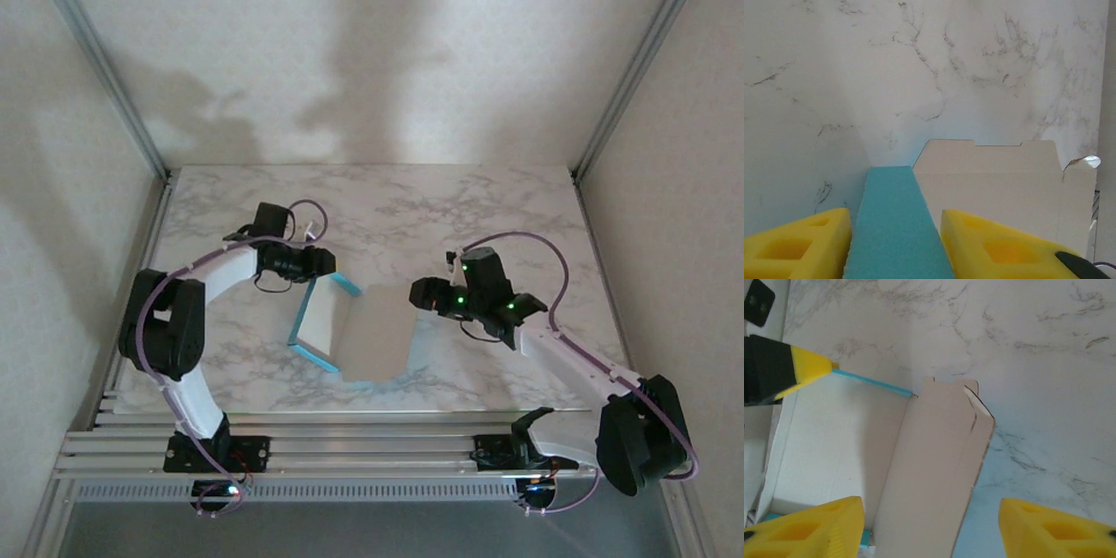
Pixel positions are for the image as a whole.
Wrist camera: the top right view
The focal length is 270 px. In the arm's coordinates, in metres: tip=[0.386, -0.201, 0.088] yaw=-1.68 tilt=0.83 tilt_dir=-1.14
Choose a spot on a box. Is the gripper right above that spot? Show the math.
Box: pixel (988, 181)
Where the gripper would land: (896, 223)
Error right in the picture ≈ 0.120 m
Error up in the picture ≈ -0.015 m (measured in the arm's xy plane; from this camera angle, the point appears above the landing spot)
Picture right, in the arm's axes = (cos(yaw), sin(yaw)) = (cos(-1.68), sin(-1.68)) = (-0.109, -0.994)
Picture up, in the arm's axes = (-sin(yaw), cos(yaw)) = (0.994, -0.109)
Move = error right × picture right + error up × picture up = 0.120 × (-0.109, -0.994) + (-0.015) × (0.994, -0.109) = (-0.028, -0.118) m
Target = tip + move = (0.386, -0.201) + (-0.028, -0.118) = (0.358, -0.319) m
Length of the move = √((-0.028)² + (-0.118)²) = 0.121 m
Lined up (within 0.02 m)? 0.121 ≥ 0.02, so no
